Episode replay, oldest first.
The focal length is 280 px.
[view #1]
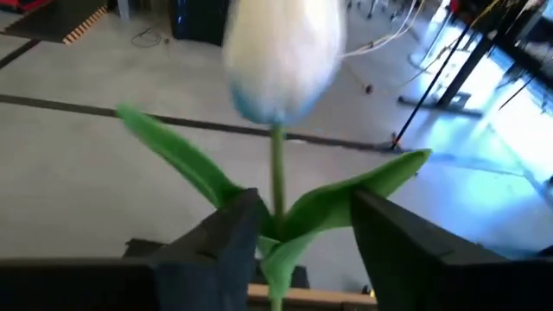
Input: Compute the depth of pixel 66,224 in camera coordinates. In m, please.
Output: approximately 1.16 m
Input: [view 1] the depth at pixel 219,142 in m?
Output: approximately 1.65 m
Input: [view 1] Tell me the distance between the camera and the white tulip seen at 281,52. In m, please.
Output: approximately 0.11 m
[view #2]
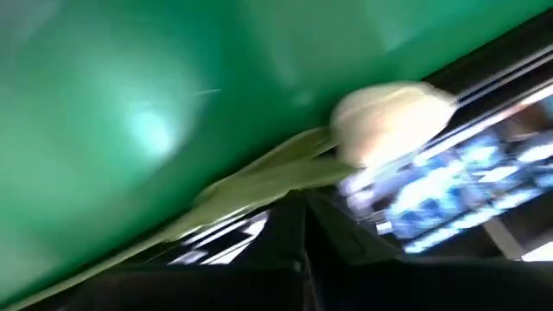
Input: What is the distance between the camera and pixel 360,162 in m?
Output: approximately 0.13 m
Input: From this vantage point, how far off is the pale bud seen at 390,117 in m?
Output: approximately 0.12 m
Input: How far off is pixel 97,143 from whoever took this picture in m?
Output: approximately 0.10 m
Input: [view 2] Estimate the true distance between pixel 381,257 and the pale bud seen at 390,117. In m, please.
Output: approximately 0.08 m
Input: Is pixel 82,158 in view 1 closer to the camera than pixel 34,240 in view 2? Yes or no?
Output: no
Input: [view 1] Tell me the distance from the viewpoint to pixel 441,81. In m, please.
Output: approximately 2.69 m
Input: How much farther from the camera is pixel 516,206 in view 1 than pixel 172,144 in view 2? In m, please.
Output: 1.59 m
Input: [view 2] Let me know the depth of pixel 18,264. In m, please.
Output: approximately 0.15 m
